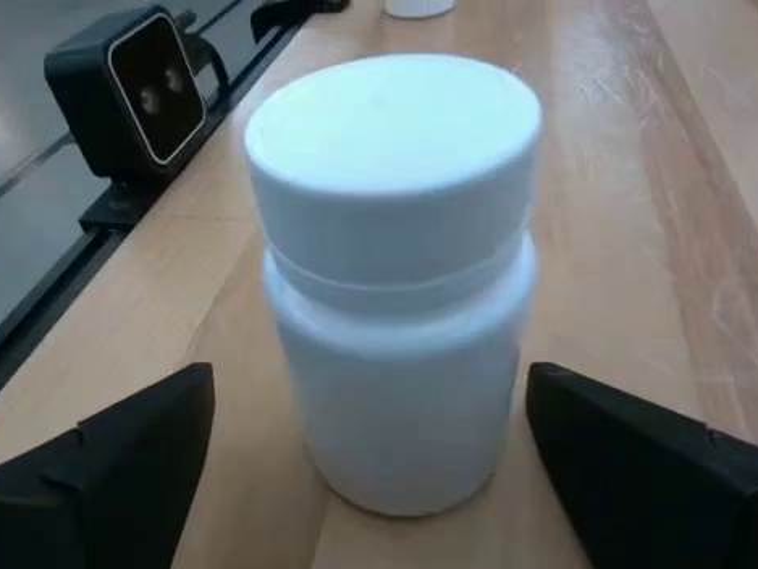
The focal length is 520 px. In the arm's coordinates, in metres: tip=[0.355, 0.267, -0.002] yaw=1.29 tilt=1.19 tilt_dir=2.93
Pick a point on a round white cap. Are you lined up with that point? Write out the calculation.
Round white cap: pixel (391, 139)
Going straight down, the gripper lands at: (368, 383)
Offset right in the image ≈ 0.009 m
Offset up in the image ≈ -0.012 m (measured parallel to the ground, though from here the point appears above the landing spot)
Image right, in the arm's axes = (cos(yaw), sin(yaw)) = (cos(1.29), sin(1.29)) = (0.277, 0.961)
Image up, in the arm's axes = (-sin(yaw), cos(yaw)) = (-0.961, 0.277)
Move = offset right * image right + offset up * image up = 0.009 * (0.277, 0.961) + (-0.012) * (-0.961, 0.277) = (0.014, 0.005) m
Goal = tip + move = (0.355, 0.267) + (0.014, 0.005) = (0.369, 0.272) m
Length of the move = sqrt(0.014^2 + 0.005^2) = 0.015 m
Lined up (within 0.02 m)? 0.015 < 0.02, so yes
